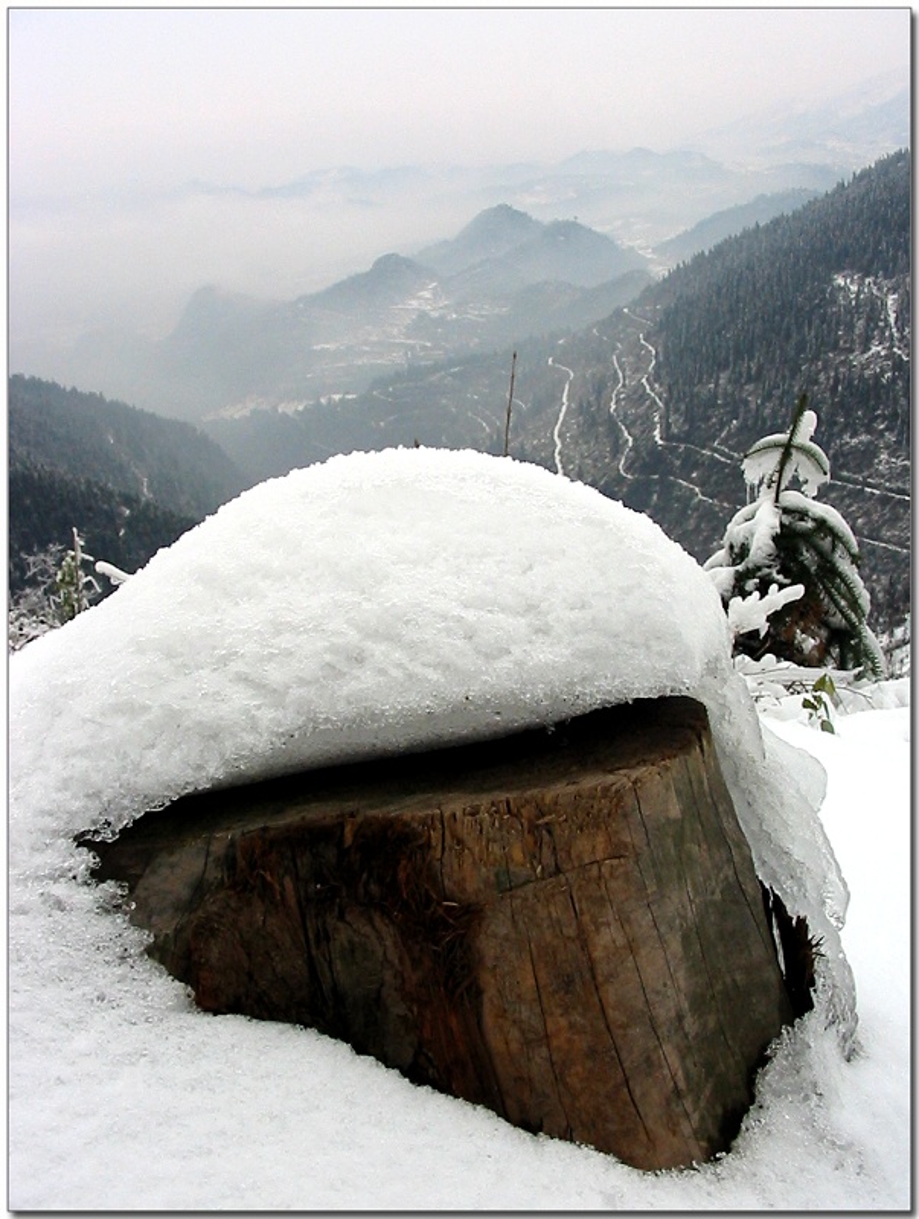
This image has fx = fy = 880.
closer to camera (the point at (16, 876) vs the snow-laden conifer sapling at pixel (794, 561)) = point at (16, 876)
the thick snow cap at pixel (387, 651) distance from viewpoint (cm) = 61
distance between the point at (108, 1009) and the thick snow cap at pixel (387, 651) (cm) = 30
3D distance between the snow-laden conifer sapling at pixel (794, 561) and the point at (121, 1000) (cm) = 167
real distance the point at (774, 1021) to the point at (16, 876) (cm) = 55
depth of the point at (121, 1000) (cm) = 59
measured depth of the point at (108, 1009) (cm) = 58
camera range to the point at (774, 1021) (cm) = 64
